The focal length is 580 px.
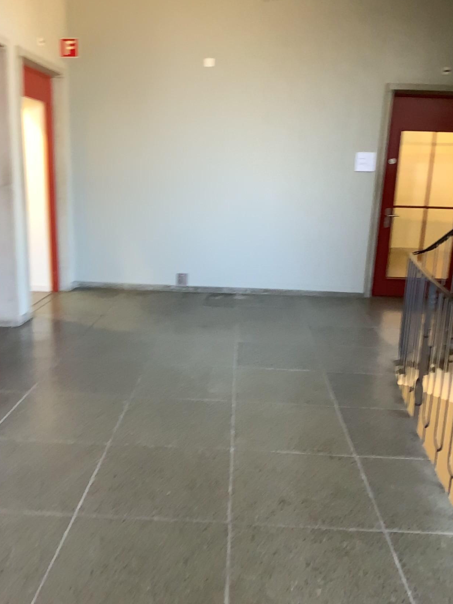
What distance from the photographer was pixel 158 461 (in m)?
3.03

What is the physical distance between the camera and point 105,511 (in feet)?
8.51

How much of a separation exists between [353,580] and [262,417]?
1441mm

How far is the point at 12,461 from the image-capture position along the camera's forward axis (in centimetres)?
296

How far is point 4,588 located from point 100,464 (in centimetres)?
90

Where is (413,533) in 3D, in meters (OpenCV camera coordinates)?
(0.81, 1.00, 2.52)

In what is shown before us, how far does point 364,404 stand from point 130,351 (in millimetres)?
1890

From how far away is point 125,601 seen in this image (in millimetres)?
2069

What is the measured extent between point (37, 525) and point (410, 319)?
92.5 inches

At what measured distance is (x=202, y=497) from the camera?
2.73m

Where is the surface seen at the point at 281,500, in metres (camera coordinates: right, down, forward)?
(0.26, 0.93, 2.73)

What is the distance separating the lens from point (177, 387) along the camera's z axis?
4.01m

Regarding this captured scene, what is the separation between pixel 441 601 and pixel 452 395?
1.25 meters

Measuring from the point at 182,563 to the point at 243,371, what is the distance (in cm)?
216

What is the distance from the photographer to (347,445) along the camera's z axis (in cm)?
328

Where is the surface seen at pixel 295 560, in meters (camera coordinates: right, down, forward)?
(0.27, 1.03, 2.31)

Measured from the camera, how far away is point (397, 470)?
3.03 m

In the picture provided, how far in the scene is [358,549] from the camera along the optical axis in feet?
7.85
